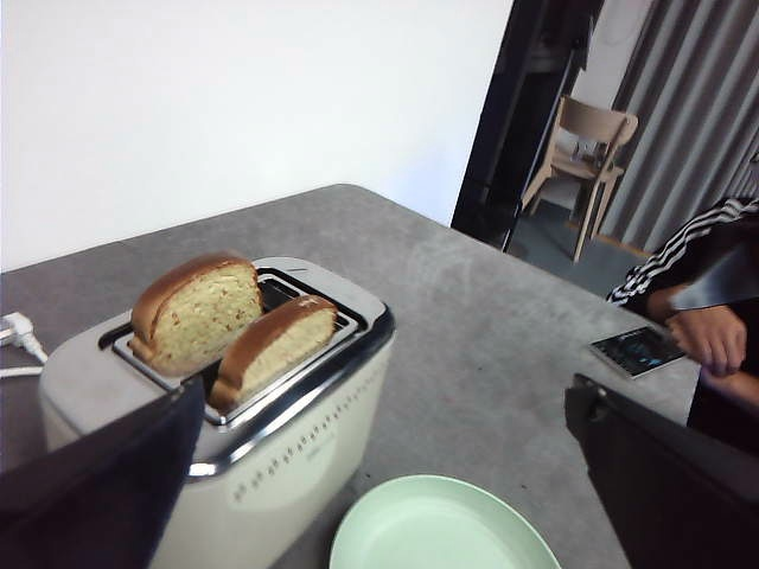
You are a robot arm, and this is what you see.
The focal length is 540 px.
Sideways and up-down adjustment to point the claw at the plate at column 415, row 522, in inches? A rough figure will do.

Right by 1 inch / down by 12 inches

Relative to the gripper, where exactly is the toaster at column 273, row 459: left/right, above/below, ahead/behind, in inches? A rough figure will do.

Left by 3 inches / down by 6 inches / forward by 7 inches

The bread at column 202, row 305 — left of the gripper or not?

Yes

What is the remaining forward travel for the fingers to reach the plate at column 415, row 522, in inches? A rough figure will do.

About 11 inches

fingertips to the bread at column 202, row 305, forward component along the gripper's pointing direction only, in inches? A rough figure will do.

About 9 inches

